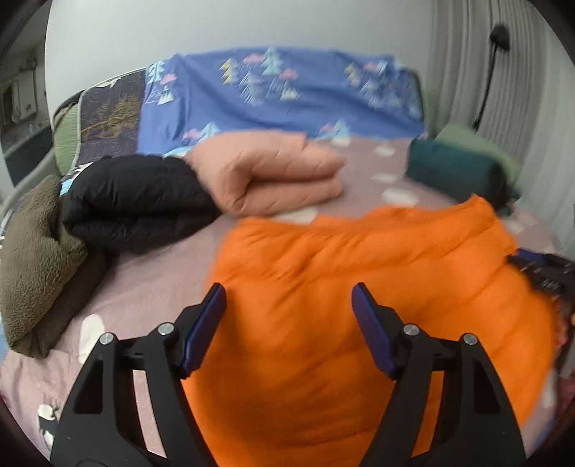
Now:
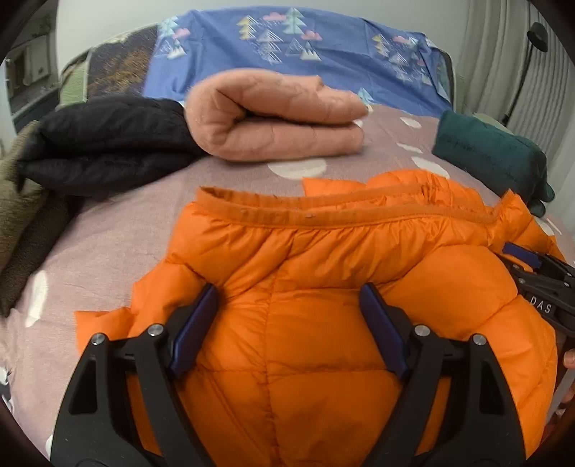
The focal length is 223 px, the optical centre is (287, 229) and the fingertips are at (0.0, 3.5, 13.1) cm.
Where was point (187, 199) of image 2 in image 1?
[219, 249]
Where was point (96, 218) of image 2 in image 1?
[141, 269]
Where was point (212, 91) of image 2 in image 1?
[231, 169]
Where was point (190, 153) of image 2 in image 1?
[211, 212]
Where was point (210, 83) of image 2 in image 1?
[227, 160]
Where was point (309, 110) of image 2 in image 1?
[300, 172]
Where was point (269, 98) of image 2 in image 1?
[271, 168]
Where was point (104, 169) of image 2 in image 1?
[148, 229]
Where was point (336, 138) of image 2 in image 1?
[322, 189]
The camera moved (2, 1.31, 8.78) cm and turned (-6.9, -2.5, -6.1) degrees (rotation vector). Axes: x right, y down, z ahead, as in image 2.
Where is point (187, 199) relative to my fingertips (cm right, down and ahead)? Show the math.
Same point in image 1: (219, 249)
Lens distortion: too large to triangulate
Depth by eye ≈ 19.2 cm
Right of the camera ≈ -9.4 cm
Down from the camera ≈ -2.8 cm
Offset = (right, down, depth) - fingertips = (-9.4, -2.8, 19.2) - (0.0, 3.5, 13.1) = (-9.4, -6.3, 6.1) cm
Would the fingertips close on that exact spot? no
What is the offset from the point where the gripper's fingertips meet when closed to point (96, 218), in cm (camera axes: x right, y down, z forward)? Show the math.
Same point in image 1: (141, 269)
Lens distortion: too large to triangulate
Depth by eye ≈ 16.9 cm
Right of the camera ≈ -20.1 cm
Down from the camera ≈ -1.1 cm
Offset = (right, down, depth) - fingertips = (-20.1, -1.1, 16.9) - (0.0, 3.5, 13.1) = (-20.1, -4.6, 3.8) cm
Would the fingertips close on that exact spot? no
